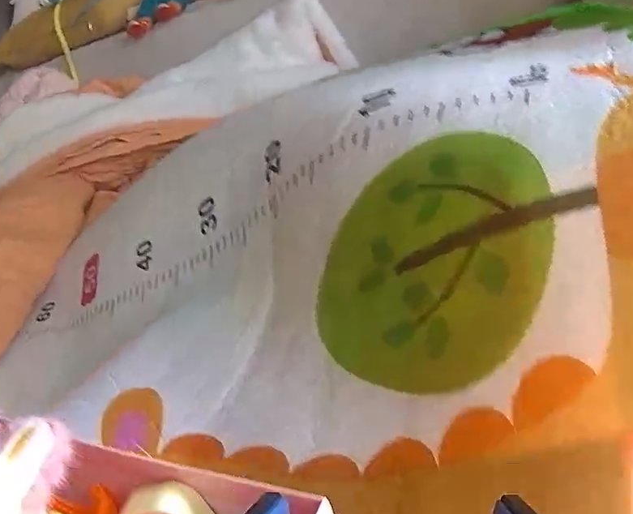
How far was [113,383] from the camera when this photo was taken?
39.0 cm

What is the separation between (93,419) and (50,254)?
1.359ft

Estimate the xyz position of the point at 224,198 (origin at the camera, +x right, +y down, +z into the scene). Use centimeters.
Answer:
(-7.8, -5.1, 50.6)

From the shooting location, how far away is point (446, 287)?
0.28m

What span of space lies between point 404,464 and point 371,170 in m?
0.17

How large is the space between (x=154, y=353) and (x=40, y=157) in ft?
1.91

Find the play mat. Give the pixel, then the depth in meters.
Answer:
(457, 268), 0.276 meters

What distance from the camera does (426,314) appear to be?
285 millimetres

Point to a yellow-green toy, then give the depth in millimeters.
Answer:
[168, 504], 201 millimeters

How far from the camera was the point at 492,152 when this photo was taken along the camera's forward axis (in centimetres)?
28.5

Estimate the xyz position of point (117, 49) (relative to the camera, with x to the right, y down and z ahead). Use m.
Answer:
(-0.375, -0.398, 1.052)

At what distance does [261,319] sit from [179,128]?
48.9 cm

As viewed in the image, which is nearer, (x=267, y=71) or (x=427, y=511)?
(x=427, y=511)

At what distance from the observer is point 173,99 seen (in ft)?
2.83

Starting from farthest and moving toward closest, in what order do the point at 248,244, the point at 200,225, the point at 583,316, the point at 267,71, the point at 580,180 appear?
1. the point at 267,71
2. the point at 200,225
3. the point at 248,244
4. the point at 580,180
5. the point at 583,316

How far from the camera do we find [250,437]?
32.4 centimetres

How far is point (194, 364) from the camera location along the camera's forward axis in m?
0.40

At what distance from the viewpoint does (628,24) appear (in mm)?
408

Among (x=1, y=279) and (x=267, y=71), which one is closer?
(x=1, y=279)
